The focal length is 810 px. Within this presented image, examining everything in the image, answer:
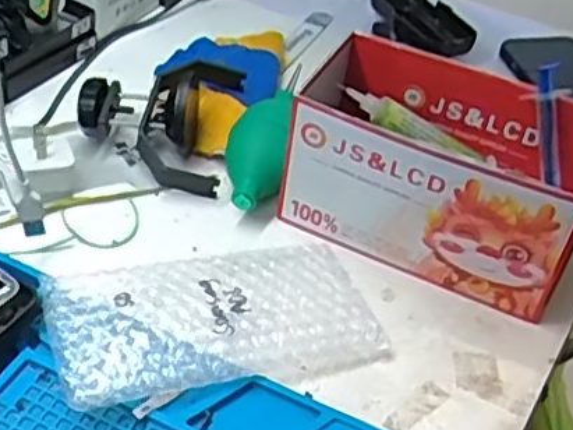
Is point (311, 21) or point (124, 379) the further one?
point (311, 21)

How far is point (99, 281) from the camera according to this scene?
0.447 m

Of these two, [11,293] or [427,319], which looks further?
[427,319]

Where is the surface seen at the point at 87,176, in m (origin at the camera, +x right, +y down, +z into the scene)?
(-0.133, -0.026, 0.534)

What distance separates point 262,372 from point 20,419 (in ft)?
0.406

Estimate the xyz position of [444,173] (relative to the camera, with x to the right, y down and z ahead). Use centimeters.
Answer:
(8.5, -2.2, 44.2)

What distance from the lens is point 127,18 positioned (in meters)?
0.705

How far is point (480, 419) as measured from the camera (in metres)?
0.424

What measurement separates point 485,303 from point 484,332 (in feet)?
0.066

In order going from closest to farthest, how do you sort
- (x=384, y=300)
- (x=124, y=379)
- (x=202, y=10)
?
(x=124, y=379) → (x=384, y=300) → (x=202, y=10)

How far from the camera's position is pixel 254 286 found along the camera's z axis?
45.5cm

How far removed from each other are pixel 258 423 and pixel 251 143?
0.631 feet

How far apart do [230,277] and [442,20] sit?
0.390 metres

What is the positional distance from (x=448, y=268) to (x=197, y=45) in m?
0.314

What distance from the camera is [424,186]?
1.485 feet

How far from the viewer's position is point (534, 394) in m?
0.439

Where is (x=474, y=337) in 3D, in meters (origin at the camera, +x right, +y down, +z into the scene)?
(0.107, 0.070, 0.468)

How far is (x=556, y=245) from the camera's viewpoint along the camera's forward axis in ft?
1.445

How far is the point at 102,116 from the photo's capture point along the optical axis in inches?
21.76

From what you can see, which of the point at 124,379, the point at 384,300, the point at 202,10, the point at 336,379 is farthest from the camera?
the point at 202,10

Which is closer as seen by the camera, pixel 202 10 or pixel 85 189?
pixel 85 189

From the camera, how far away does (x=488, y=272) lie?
47.1 cm

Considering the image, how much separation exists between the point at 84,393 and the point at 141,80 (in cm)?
33.6
